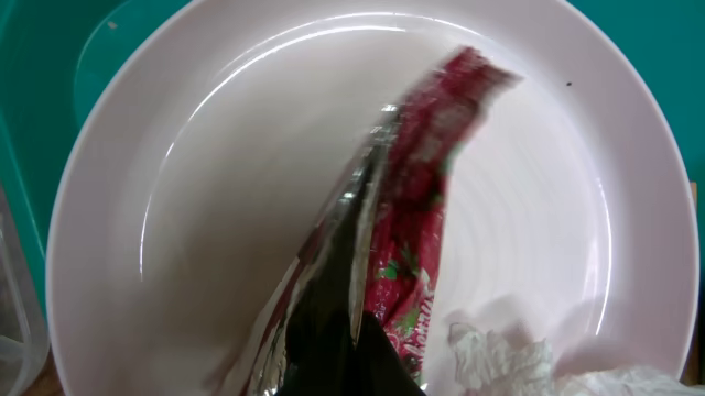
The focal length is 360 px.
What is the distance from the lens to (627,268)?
12.1 cm

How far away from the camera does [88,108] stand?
0.108m

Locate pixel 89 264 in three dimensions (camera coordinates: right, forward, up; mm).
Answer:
(-72, 97, -18)

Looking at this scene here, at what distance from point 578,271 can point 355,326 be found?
0.286 ft

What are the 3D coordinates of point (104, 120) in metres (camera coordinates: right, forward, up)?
(-0.064, 0.090, 0.020)

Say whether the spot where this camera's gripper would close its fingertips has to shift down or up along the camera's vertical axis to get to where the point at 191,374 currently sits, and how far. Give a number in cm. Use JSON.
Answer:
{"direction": "down", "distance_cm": 2.0}

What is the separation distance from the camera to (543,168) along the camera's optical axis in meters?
0.122

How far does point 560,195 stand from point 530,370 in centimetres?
6.2

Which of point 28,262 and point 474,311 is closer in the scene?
point 28,262

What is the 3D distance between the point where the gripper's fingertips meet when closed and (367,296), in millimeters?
10

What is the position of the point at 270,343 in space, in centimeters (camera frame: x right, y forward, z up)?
(-2.5, 10.6, -4.3)

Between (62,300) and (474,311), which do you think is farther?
(474,311)

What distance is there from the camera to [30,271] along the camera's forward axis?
0.312 ft

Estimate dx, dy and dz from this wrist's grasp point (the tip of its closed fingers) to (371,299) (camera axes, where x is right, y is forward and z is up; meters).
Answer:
(0.006, 0.007, 0.005)

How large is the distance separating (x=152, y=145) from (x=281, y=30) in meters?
0.049

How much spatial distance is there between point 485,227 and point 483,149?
0.026 meters

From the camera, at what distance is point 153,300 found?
106 millimetres

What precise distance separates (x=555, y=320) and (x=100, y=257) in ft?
0.477

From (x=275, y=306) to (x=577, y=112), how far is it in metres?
0.116

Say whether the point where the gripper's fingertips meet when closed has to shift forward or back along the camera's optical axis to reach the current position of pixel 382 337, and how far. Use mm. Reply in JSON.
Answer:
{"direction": "back", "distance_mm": 20}

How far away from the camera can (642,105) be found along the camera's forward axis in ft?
0.357

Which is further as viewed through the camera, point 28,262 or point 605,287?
point 605,287

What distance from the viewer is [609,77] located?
0.360 ft

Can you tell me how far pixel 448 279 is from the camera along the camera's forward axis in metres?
0.120

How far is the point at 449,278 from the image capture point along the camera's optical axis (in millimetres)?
120
